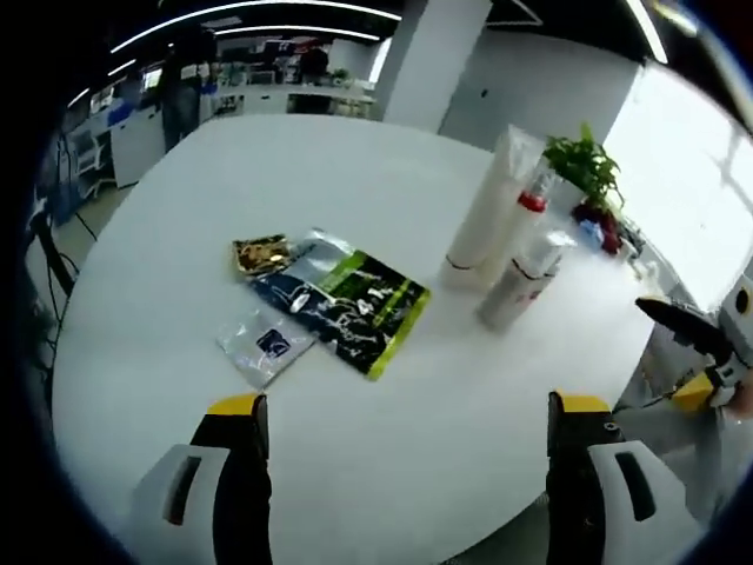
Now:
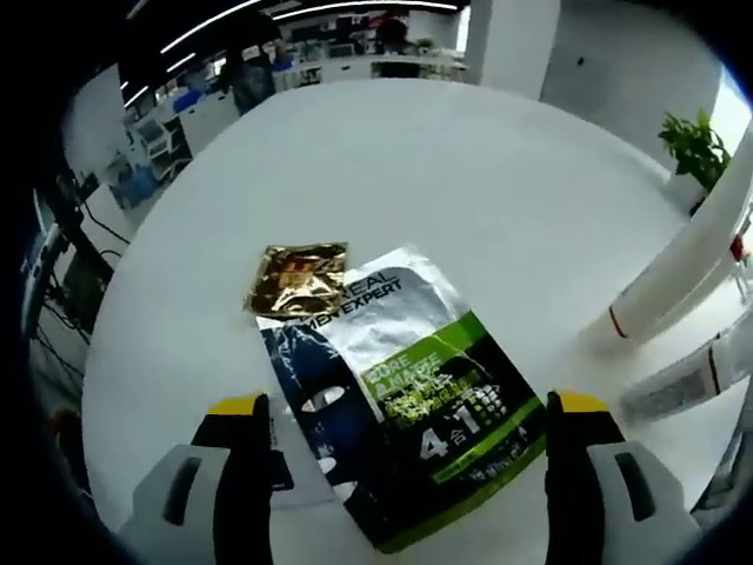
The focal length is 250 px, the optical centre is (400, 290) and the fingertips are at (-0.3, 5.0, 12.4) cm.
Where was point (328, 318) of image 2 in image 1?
[286, 267]
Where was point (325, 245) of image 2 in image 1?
[270, 236]
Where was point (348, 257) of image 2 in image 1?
[287, 239]
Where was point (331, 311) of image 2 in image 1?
[286, 264]
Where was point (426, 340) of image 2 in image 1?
[340, 265]
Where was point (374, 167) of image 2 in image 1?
[297, 189]
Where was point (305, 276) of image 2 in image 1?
[265, 251]
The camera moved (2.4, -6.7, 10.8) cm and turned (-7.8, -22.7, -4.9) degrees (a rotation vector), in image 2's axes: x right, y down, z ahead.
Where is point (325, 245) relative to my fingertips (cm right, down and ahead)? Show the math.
Same point in image 1: (270, 236)
Lens distortion: too large to triangulate
Estimated depth ~ 17.4 cm
Right of the camera ~ -5.5 cm
Down from the camera ~ -3.3 cm
From the fingertips = (right, down, depth) - fingertips = (-5.5, -3.3, 17.4) - (-0.3, 5.0, 12.4) = (-5.2, -8.3, 5.0) cm
Between the fingers? no
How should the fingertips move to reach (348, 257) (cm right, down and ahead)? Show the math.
Same point in image 1: (287, 239)
Lens distortion: too large to triangulate
Estimated depth ~ 16.9 cm
Right of the camera = (x - centre x) * depth / focal length = (348 - 400) * 16.9 / 250 = -3.5 cm
Down from the camera = (y - centre y) * depth / focal length = (257 - 290) * 16.9 / 250 = -2.2 cm
From the fingertips = (right, down, depth) - fingertips = (-3.5, -2.2, 16.9) - (-0.3, 5.0, 12.4) = (-3.2, -7.2, 4.5) cm
Between the fingers? no
